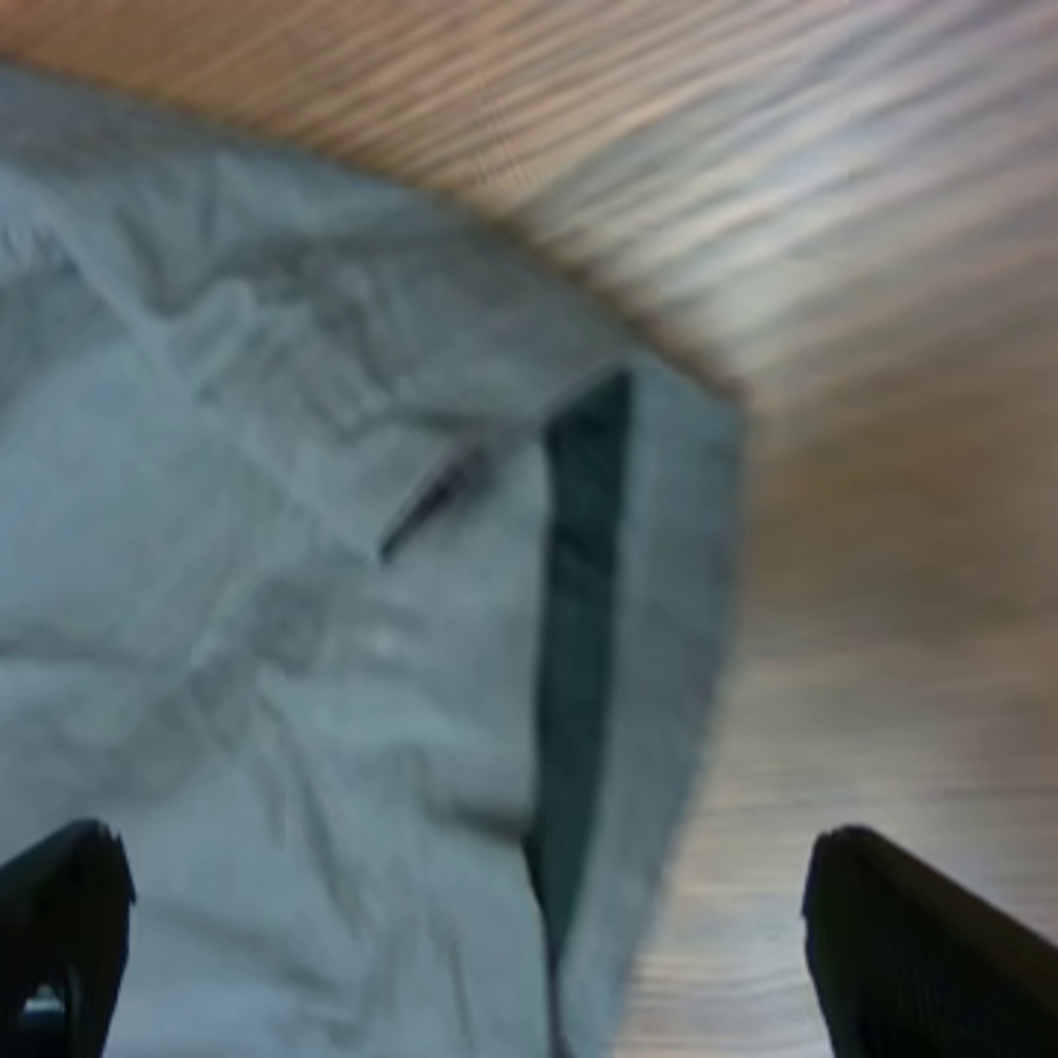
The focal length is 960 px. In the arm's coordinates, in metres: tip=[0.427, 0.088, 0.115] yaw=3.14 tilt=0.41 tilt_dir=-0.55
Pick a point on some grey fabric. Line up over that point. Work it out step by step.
Grey fabric: pixel (51, 395)
Spot straight below the gripper: (665, 567)
Error right in the picture ≈ -0.172 m
Error up in the picture ≈ 0.032 m
Picture right, in the arm's axes = (cos(yaw), sin(yaw)) = (cos(3.14), sin(3.14)) = (-1.000, 0.002)
Picture up, in the arm's axes = (-sin(yaw), cos(yaw)) = (-0.002, -1.000)
Move = error right × picture right + error up × picture up = -0.172 × (-1.000, 0.002) + 0.032 × (-0.002, -1.000) = (0.172, -0.032) m
Goal = tip + move = (0.427, 0.088) + (0.172, -0.032) = (0.599, 0.056) m
Distance to move = √(0.172² + (-0.032)²) = 0.175 m
Lined up to begin with (within 0.02 m)? 0.175 ≥ 0.02, so no
